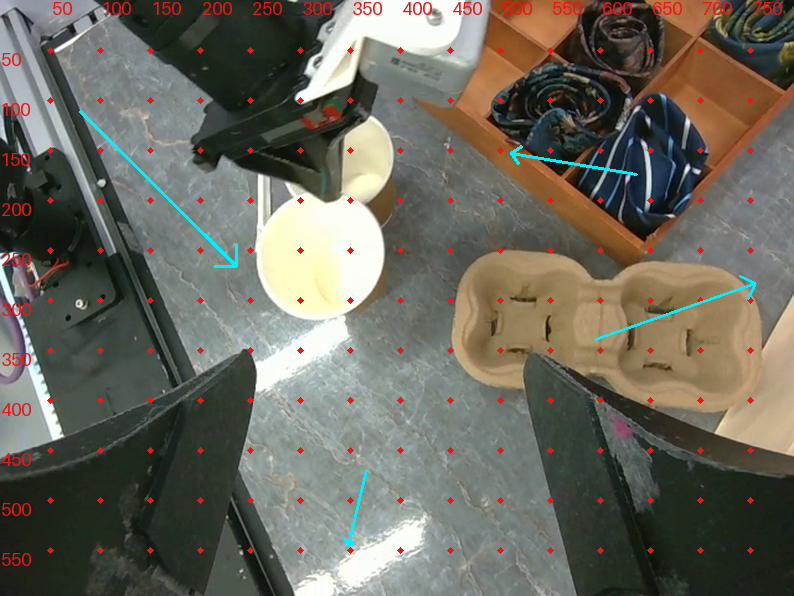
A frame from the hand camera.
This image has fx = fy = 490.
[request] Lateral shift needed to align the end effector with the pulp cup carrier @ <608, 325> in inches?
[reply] Right: 6.3 inches.
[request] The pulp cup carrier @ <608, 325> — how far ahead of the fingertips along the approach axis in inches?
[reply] ~5.3 inches.
